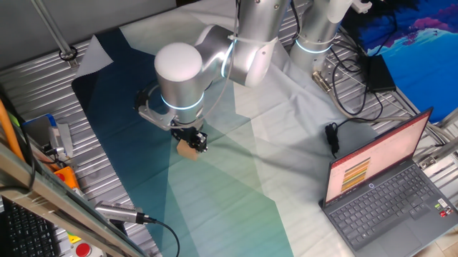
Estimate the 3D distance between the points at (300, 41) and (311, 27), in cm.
7.8
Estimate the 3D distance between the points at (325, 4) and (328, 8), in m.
0.01
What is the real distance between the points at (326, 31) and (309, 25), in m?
0.06
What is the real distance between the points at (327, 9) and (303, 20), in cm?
10.8
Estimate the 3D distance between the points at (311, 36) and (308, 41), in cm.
2.7
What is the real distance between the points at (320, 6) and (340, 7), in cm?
5.2
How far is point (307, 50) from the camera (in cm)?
108.2
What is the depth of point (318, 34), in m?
1.01
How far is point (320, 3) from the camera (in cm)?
91.7
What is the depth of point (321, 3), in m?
0.92
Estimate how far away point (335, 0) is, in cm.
87.8
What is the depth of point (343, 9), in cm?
93.7
